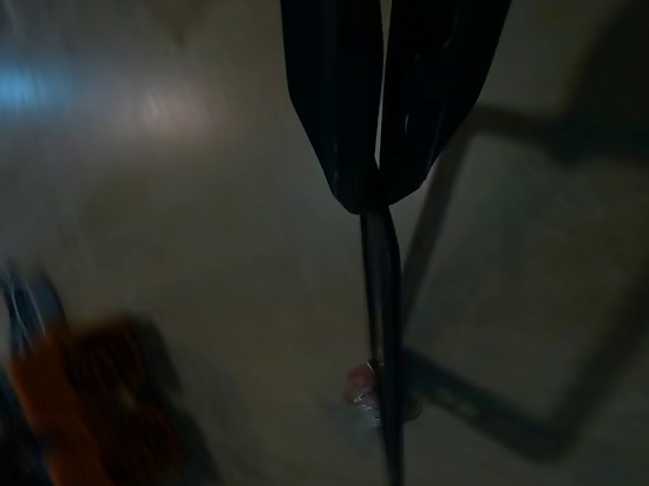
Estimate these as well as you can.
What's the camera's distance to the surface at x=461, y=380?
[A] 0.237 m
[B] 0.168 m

B

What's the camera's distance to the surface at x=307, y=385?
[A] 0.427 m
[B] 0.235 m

B

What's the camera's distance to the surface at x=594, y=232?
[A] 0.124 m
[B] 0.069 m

A

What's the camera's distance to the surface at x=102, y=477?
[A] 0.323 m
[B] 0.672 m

A

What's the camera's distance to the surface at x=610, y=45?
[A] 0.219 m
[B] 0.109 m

B

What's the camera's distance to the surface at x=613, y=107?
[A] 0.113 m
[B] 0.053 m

A

